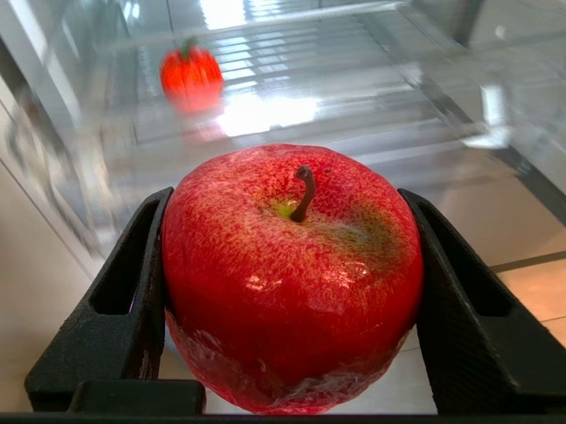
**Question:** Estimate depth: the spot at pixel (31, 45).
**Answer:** 409 millimetres

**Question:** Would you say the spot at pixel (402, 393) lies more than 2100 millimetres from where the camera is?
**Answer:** nope

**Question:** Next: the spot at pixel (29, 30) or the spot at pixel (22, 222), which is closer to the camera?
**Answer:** the spot at pixel (29, 30)

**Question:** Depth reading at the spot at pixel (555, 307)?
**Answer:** 1190 millimetres

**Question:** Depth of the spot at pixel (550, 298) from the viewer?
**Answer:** 1206 millimetres

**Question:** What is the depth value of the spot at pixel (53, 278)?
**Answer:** 755 millimetres

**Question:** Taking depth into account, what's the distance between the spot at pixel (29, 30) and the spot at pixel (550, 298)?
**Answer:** 1429 millimetres

